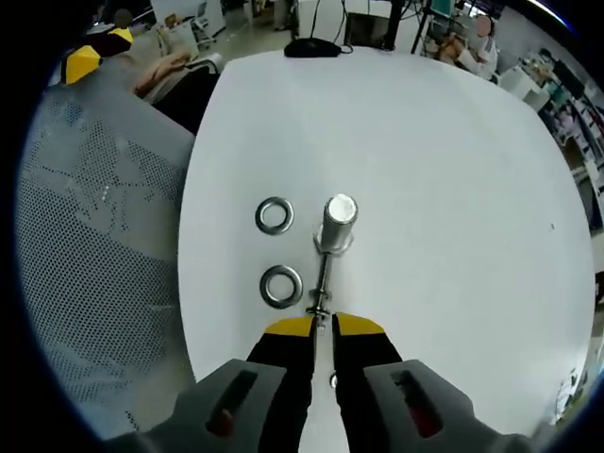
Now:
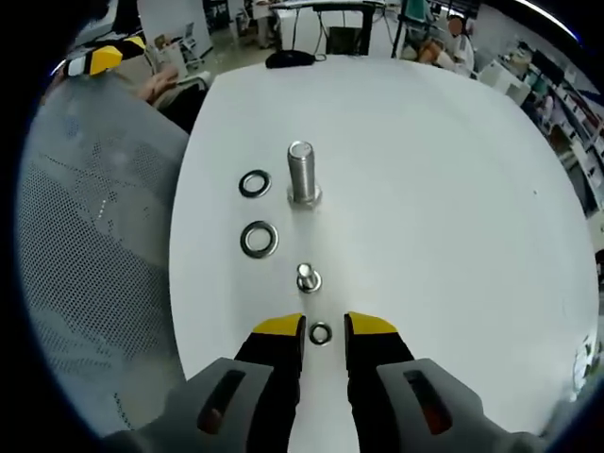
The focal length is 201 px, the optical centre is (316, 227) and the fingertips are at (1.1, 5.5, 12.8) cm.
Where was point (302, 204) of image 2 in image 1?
[330, 250]
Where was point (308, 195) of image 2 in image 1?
[338, 245]
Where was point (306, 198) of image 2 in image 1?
[335, 246]
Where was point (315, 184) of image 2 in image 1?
[348, 237]
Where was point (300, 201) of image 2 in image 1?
[328, 248]
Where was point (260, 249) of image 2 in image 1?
[283, 299]
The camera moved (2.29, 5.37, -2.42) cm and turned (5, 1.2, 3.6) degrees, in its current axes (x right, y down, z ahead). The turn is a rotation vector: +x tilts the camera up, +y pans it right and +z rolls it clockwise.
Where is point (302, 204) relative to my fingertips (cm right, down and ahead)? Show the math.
In image 1: (330, 250)
Lens distortion: small
Corrected for the turn = (330, 250) rotated by (-5, -1.2, -3.6) degrees = (328, 267)
Disparity in y = 267 - 204 = 63 px
Pixels from centre = 267 - 227 = 40 px
Depth = (focal length * move down - pixels from centre * move ahead) / disparity = (201 * 5.37 - 40 * (-2.42)) / 63 = (1079.37 - (-96.8)) / 63 = 1176.17 / 63 = 18.7 cm
Right of the camera = (x - centre x) * depth / focal length = (302 - 316) * 18.7 / 201 = -1.3 cm
Down from the camera = (y - centre y) * depth / focal length = (204 - 227) * 18.7 / 201 = -2.1 cm
From the fingertips = (right, down, depth) - fingertips = (-1.3, -2.1, 18.7) - (1.1, 5.5, 12.8) = (-2.4, -7.6, 5.9) cm
Would the fingertips close on that exact spot? no
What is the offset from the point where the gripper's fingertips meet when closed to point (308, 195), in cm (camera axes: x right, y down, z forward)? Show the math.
In image 1: (338, 245)
Lens distortion: small
Corrected for the turn = (338, 245) rotated by (-5, -1.2, -3.6) degrees = (336, 261)
Disparity in y = 261 - 195 = 66 px
Pixels from centre = 261 - 227 = 34 px
Depth = (focal length * move down - pixels from centre * move ahead) / disparity = (201 * 5.37 - 34 * (-2.42)) / 66 = (1079.37 - (-82.28)) / 66 = 1161.65 / 66 = 17.6 cm
Right of the camera = (x - centre x) * depth / focal length = (308 - 316) * 17.6 / 201 = -0.7 cm
Down from the camera = (y - centre y) * depth / focal length = (195 - 227) * 17.6 / 201 = -2.8 cm
From the fingertips = (right, down, depth) - fingertips = (-0.7, -2.8, 17.6) - (1.1, 5.5, 12.8) = (-1.8, -8.3, 4.8) cm
Would the fingertips close on that exact spot? no
